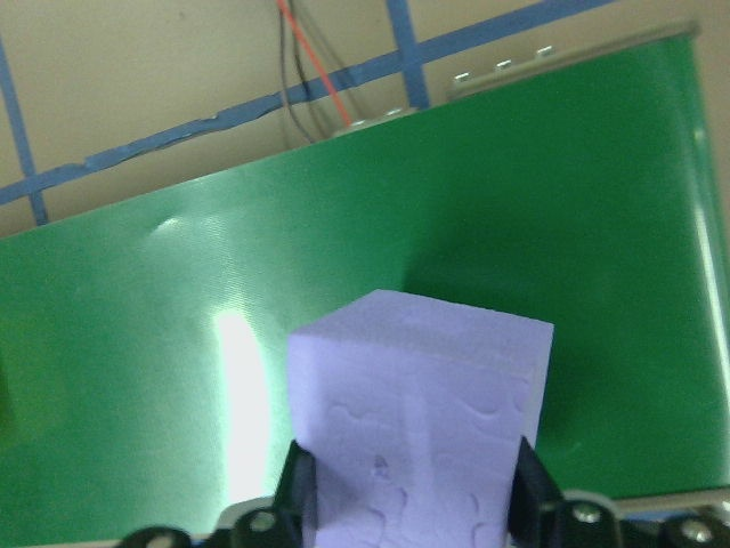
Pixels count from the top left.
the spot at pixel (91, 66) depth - 299 mm
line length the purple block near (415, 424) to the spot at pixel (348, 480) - 25 mm
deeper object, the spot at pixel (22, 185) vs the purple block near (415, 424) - the spot at pixel (22, 185)
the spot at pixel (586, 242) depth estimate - 178 mm
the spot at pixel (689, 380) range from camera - 174 mm
